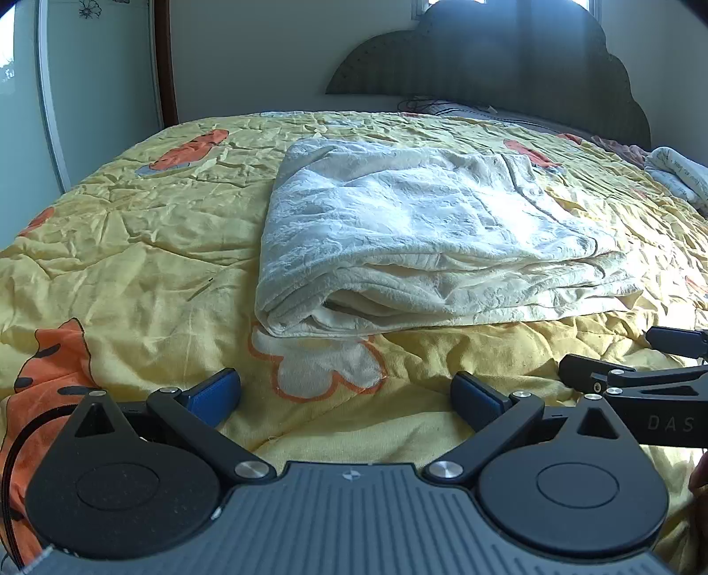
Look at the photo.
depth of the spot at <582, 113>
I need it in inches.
50.5 in.
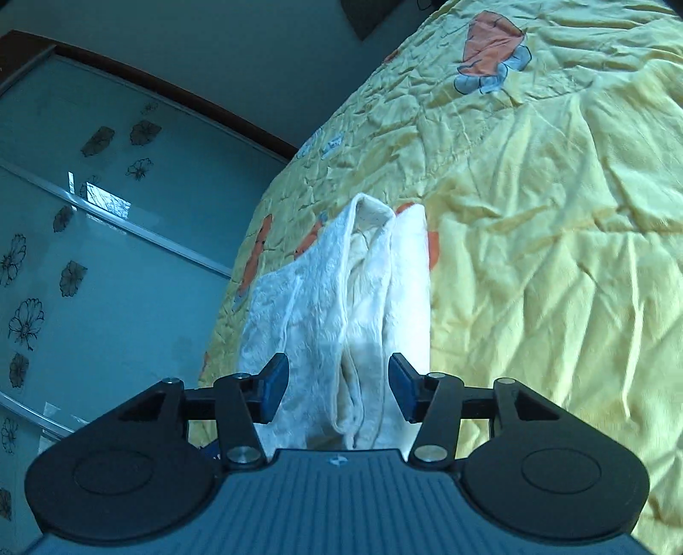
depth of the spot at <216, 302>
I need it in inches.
44.6 in.
